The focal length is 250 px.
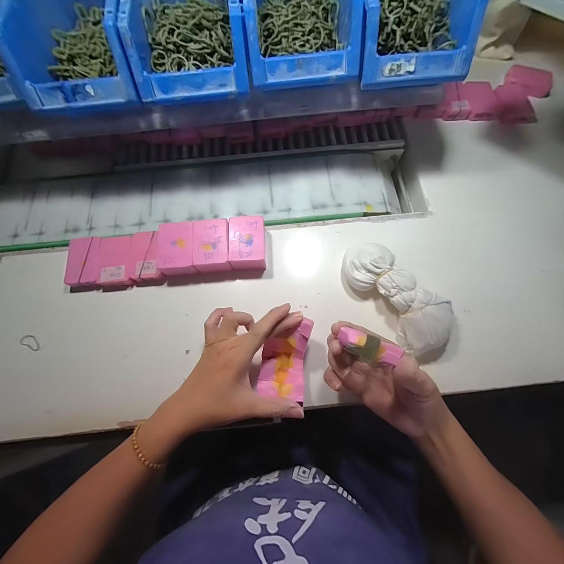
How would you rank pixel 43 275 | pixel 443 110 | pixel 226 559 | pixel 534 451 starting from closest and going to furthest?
pixel 226 559 → pixel 43 275 → pixel 443 110 → pixel 534 451

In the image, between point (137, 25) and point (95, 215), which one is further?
point (95, 215)

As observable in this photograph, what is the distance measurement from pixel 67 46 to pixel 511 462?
1527 millimetres

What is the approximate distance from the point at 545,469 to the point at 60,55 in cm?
157.8

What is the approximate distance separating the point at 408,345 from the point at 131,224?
0.43 meters

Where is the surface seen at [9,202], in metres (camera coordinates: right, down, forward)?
(-0.440, -0.128, 0.406)

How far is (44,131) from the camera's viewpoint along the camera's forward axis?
311mm

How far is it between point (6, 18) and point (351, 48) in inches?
13.94

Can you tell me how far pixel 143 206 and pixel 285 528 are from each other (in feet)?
1.44

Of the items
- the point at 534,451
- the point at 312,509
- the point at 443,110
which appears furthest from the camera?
the point at 534,451

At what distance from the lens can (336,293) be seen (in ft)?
1.17

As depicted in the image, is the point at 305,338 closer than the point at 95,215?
Yes

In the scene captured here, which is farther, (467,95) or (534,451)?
(534,451)

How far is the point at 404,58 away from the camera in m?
0.28

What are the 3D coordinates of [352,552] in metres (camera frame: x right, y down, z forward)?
(0.060, 0.230, 0.214)

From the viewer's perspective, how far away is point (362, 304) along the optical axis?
0.35 m

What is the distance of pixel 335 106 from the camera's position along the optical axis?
32.7 cm

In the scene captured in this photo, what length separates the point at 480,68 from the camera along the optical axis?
1.594 ft

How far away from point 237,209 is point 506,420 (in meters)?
1.22

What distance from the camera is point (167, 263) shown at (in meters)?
0.34

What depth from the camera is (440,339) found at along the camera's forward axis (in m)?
0.30

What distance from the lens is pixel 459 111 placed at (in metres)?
0.43

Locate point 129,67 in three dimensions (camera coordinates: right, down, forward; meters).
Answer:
(-0.162, -0.226, 0.265)
